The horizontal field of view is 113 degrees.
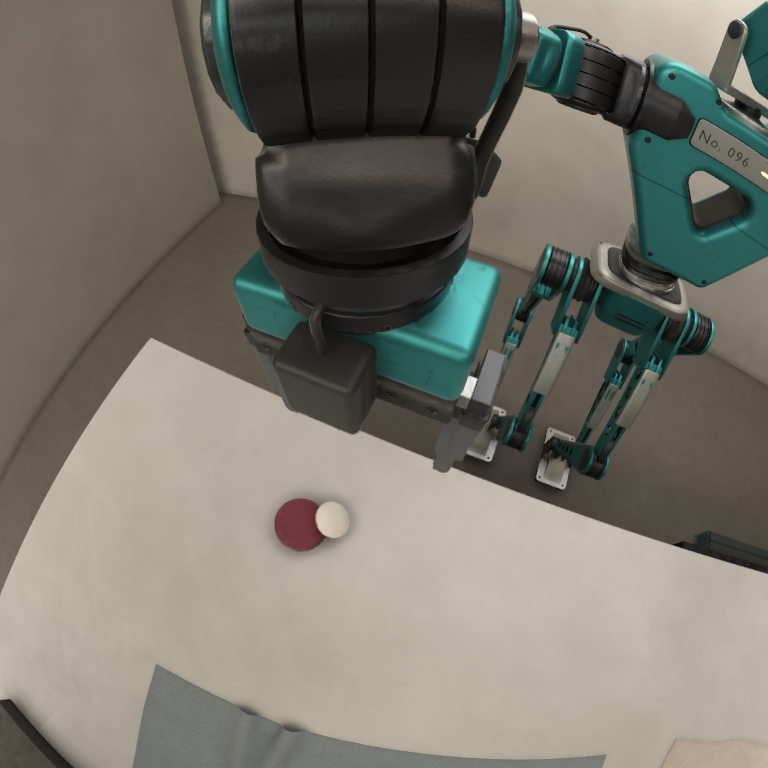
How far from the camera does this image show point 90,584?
36.2 cm

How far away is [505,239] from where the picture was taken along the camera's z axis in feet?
5.408

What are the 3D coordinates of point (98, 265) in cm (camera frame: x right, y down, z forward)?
(-131.3, -54.5, 139.8)

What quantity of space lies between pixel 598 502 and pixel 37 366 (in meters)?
2.322

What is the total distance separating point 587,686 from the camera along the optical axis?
318 millimetres

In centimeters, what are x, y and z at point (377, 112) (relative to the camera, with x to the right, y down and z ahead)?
(-0.1, -5.5, 6.6)

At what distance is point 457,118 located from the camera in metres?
0.069

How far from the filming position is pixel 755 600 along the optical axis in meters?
0.337

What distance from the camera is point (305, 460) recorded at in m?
0.468

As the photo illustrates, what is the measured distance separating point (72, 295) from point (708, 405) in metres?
2.934

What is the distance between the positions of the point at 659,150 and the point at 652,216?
10.1 cm

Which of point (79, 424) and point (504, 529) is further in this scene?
point (79, 424)

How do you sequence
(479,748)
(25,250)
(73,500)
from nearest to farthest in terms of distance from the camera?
(479,748) < (73,500) < (25,250)

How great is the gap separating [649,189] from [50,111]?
182.8 cm

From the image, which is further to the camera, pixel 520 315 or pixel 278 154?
pixel 520 315

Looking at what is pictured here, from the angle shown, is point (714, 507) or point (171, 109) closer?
point (714, 507)

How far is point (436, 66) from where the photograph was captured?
5.5cm

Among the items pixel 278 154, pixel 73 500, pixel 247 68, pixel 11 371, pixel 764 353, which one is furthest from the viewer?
pixel 764 353

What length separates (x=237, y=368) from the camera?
1.423 m

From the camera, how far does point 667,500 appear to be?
1155 millimetres

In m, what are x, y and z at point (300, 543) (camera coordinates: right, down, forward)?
(-0.092, 0.176, 0.400)

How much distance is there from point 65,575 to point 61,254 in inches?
57.98

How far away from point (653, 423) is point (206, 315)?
6.377 feet
